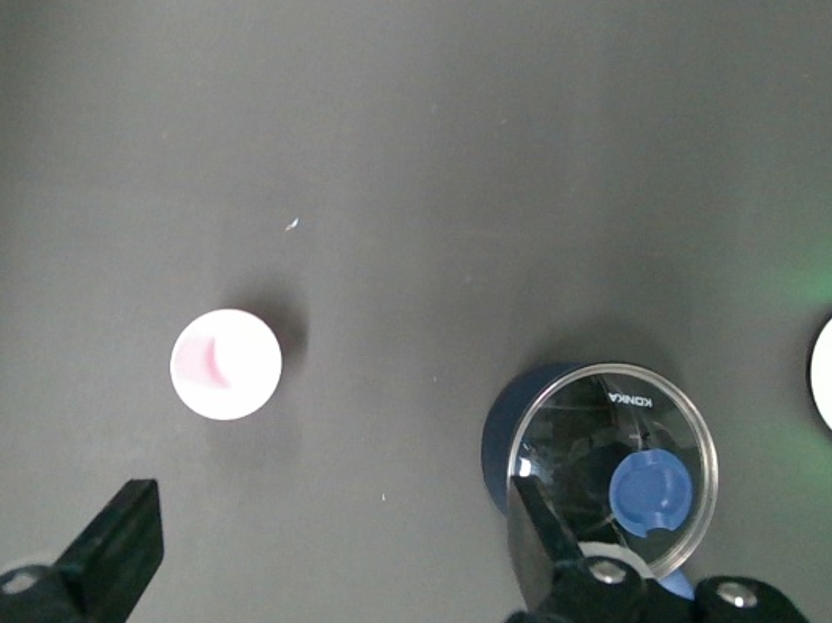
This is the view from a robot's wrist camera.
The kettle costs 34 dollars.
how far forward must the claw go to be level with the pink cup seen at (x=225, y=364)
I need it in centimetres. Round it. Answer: 29
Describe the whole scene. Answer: A camera looks down on a plain grey surface with black gripper fingers along the bottom edge. A dark blue pot with a clear lid and a blue knob sits at the lower right, and a round white and pink cup-like object stands on the left. Part of another white round object shows at the right edge.
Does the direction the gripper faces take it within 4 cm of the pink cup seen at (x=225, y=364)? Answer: No
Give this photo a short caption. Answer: Robot gripper above a grey tabletop
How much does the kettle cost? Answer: The kettle costs 34 dollars.
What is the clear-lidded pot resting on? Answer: It is resting on a plain grey surface.
